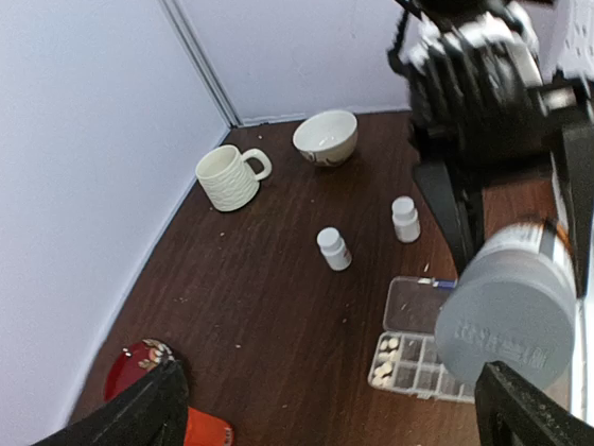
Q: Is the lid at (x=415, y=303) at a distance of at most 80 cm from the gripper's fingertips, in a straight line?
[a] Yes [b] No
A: a
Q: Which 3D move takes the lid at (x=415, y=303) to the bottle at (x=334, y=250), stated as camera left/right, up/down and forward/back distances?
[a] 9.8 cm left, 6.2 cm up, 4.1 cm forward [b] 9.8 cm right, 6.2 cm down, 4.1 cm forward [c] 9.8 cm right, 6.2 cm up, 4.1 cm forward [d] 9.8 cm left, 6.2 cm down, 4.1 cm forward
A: a
